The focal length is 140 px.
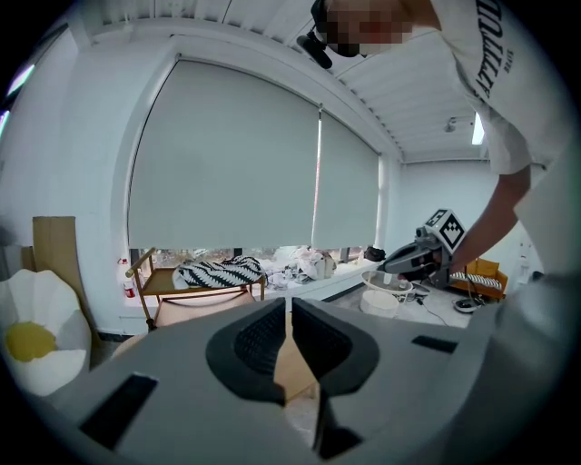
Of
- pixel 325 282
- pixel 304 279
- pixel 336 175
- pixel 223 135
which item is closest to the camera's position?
pixel 223 135

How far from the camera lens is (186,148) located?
0.810 meters

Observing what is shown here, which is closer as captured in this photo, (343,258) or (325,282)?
(325,282)

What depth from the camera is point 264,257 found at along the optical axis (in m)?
1.687

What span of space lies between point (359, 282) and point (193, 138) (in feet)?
8.908

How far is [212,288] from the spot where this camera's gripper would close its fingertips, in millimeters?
662

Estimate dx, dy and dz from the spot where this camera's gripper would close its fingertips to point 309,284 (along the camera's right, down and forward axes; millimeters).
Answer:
(188, 490, 1276)

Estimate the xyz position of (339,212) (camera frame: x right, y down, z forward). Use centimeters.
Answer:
(67.3, -27.6, 179.8)

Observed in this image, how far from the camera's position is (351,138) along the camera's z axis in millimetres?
1799

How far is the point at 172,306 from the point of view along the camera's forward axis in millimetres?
664

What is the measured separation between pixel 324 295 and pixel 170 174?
1.950m

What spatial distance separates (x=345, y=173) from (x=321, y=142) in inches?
22.18

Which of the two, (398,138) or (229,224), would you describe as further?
(398,138)

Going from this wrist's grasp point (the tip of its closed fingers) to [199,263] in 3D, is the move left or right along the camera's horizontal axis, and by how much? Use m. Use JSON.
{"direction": "left", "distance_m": 0.544}

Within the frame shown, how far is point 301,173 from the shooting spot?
1.394 m

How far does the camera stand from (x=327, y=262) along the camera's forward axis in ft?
4.933

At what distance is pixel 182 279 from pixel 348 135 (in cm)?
253.0

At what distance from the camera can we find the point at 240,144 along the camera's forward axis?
3.361ft

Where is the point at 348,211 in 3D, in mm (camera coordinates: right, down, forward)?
(835, -320, 1891)

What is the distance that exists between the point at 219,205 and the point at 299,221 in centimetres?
79.7

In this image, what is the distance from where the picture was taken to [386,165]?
90.07 inches

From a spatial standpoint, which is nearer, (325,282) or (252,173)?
(252,173)

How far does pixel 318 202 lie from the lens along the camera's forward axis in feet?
5.122

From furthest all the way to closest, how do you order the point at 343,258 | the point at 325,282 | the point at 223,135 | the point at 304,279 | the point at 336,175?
the point at 343,258 > the point at 336,175 > the point at 325,282 > the point at 304,279 > the point at 223,135

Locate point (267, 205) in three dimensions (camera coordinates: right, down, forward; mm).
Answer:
(-213, -253, 1239)

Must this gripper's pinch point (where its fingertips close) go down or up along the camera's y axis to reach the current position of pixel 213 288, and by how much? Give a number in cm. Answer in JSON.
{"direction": "down", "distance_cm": 21.7}

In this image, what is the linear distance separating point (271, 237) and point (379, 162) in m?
2.757
